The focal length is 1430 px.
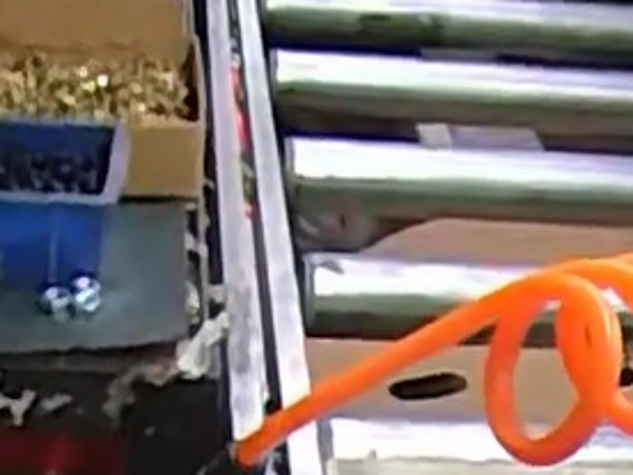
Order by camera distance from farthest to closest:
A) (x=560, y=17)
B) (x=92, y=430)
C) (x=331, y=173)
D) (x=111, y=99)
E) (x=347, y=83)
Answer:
1. (x=560, y=17)
2. (x=347, y=83)
3. (x=331, y=173)
4. (x=111, y=99)
5. (x=92, y=430)

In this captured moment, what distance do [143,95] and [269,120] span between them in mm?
119

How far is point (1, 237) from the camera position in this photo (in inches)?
26.22

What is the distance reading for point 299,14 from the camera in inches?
45.19

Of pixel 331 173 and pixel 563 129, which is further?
pixel 563 129

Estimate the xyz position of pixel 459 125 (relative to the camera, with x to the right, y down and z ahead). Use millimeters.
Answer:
(102, -80, 1024)

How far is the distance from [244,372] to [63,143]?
6.01 inches

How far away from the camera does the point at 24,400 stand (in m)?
0.650

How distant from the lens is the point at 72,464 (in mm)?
1016

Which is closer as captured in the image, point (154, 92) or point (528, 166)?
point (154, 92)

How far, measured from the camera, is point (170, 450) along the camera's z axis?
668 mm

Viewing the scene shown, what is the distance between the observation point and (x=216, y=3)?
1.041 meters

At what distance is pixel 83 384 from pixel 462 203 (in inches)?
14.84

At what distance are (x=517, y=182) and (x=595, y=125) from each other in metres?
0.180

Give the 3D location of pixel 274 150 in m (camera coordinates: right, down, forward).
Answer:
(-0.026, -0.054, 0.890)

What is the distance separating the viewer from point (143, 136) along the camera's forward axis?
77.2 centimetres

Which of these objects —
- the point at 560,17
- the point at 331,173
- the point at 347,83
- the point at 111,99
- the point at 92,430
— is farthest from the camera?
the point at 560,17

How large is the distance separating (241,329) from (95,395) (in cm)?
9.5

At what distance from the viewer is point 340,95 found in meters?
1.022

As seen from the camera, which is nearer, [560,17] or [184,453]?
[184,453]

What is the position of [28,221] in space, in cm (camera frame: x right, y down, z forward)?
(-13.5, -0.7, 66.8)

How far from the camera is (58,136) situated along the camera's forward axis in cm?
73.3

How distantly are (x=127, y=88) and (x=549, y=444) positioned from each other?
482mm
